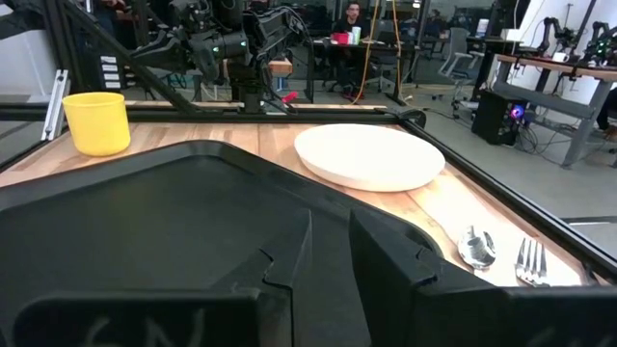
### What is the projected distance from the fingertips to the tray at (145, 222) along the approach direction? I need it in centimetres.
23.3

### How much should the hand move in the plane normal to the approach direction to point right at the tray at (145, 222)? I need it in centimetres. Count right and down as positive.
-20.5, 13.1

